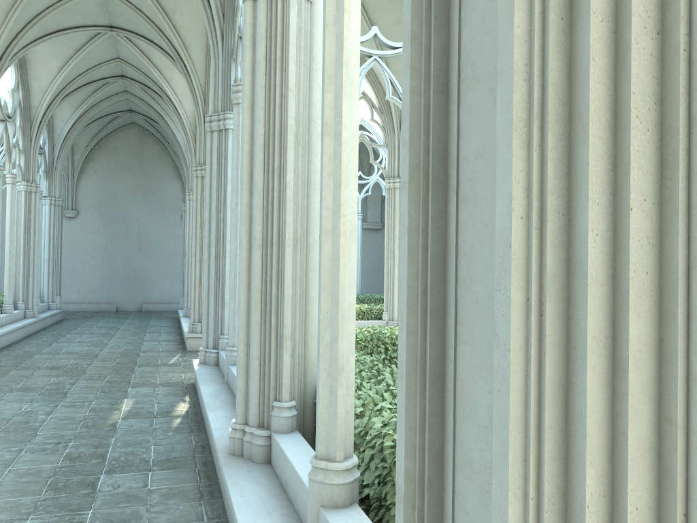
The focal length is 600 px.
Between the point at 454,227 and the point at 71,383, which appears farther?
the point at 71,383

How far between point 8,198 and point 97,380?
7.97 m

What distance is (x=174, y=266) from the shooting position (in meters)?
25.5

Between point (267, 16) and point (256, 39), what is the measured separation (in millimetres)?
187

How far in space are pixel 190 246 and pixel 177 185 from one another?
864 cm

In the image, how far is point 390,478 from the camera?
315 cm

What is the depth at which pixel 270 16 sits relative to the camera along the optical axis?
4540 millimetres

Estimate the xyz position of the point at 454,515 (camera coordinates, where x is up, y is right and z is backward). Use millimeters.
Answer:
(-518, 216, -1232)

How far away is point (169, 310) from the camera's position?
25223 millimetres

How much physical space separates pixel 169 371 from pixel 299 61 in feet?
23.9

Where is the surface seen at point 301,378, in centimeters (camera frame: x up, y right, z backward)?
(-88, -36, -457)

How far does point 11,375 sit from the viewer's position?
9.71 meters

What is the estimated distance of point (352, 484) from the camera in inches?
119

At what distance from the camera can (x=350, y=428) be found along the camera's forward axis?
3086mm

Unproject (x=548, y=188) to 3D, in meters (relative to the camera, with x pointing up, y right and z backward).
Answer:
(0.11, 0.29, -0.88)

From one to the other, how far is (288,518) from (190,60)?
37.9ft

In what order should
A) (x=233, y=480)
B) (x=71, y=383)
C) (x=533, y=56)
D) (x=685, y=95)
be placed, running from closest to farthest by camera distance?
(x=685, y=95) → (x=533, y=56) → (x=233, y=480) → (x=71, y=383)

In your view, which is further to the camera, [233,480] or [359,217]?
[359,217]

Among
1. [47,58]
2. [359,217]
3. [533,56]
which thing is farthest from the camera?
[359,217]

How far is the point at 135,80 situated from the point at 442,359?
64.5 feet

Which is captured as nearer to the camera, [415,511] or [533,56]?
[533,56]

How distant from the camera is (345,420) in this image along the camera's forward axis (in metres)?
3.05

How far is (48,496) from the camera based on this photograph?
182 inches
